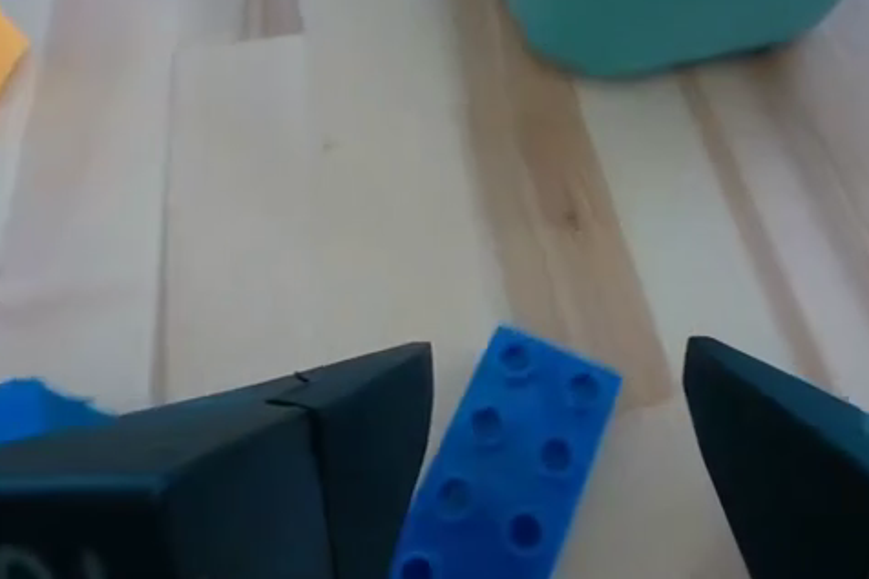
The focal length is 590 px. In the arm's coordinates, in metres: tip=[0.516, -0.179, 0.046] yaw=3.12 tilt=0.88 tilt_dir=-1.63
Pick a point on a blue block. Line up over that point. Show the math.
Blue block: pixel (508, 461)
Going straight down, the gripper lands at: (543, 413)
Error right in the picture ~ -0.009 m
Error up in the picture ~ -0.010 m
Picture right, in the arm's axes = (cos(yaw), sin(yaw)) = (cos(3.12), sin(3.12)) = (-1.000, 0.022)
Picture up, in the arm's axes = (-sin(yaw), cos(yaw)) = (-0.022, -1.000)
Move = error right * picture right + error up * picture up = -0.009 * (-1.000, 0.022) + (-0.010) * (-0.022, -1.000) = (0.009, 0.010) m
New position = tip + move = (0.516, -0.179) + (0.009, 0.010) = (0.525, -0.169) m
Length of the move = sqrt(0.009**2 + 0.010**2) = 0.013 m
Lined up to begin with (within 0.02 m)? 0.013 < 0.02, so yes
